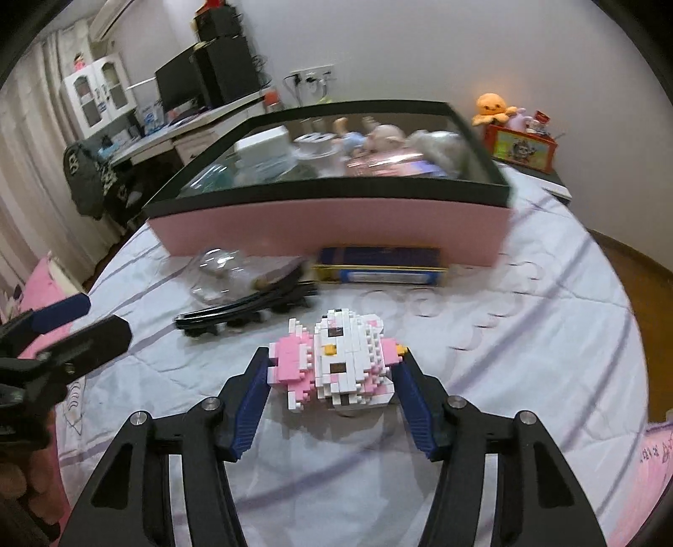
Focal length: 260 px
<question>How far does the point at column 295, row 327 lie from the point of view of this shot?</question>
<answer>116 mm, roughly.</answer>
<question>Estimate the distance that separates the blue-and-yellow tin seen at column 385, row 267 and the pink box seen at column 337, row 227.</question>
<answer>They're about 38 mm apart.</answer>
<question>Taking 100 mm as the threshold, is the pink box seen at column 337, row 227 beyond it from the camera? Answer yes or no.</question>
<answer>Yes.</answer>
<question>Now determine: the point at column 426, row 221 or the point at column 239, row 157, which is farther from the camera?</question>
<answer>The point at column 239, row 157 is the more distant one.</answer>
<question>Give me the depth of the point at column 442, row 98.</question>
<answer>Close to 881 mm.</answer>
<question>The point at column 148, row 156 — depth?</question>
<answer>Roughly 1075 mm from the viewpoint.</answer>
